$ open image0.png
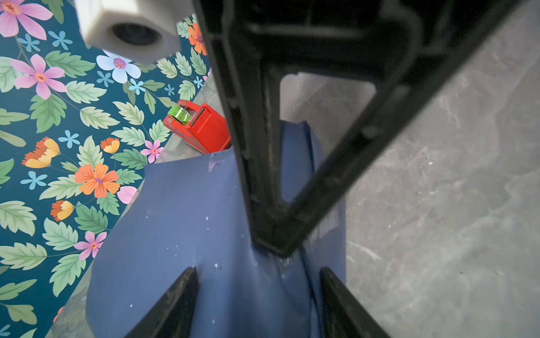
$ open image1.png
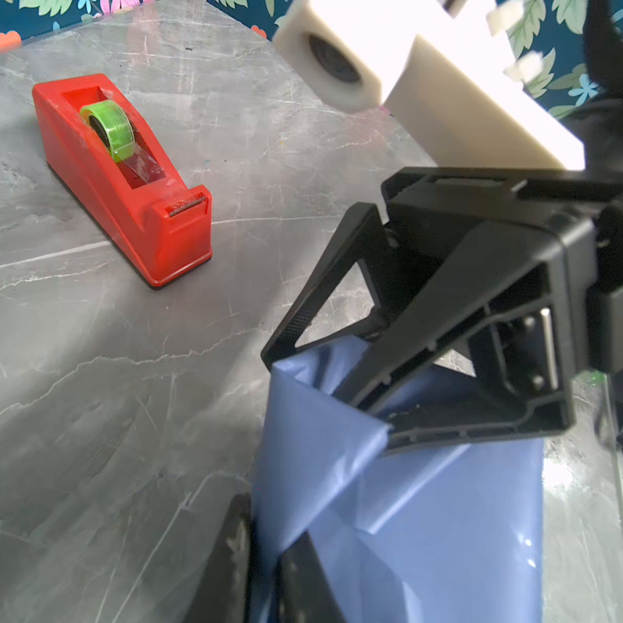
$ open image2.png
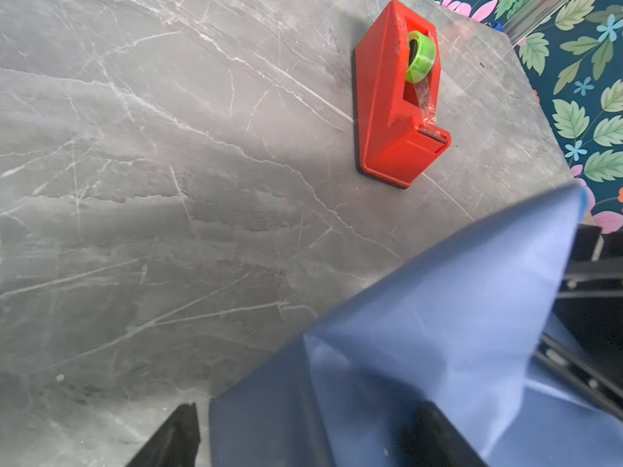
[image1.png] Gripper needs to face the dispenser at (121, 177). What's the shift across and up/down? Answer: left: 9.8 cm; up: 5.9 cm
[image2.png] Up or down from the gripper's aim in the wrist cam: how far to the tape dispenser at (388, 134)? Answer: up: 2.7 cm
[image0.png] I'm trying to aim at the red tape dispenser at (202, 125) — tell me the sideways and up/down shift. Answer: left: 7.8 cm; up: 2.1 cm
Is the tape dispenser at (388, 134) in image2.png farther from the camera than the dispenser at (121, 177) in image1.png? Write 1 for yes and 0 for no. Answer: 1
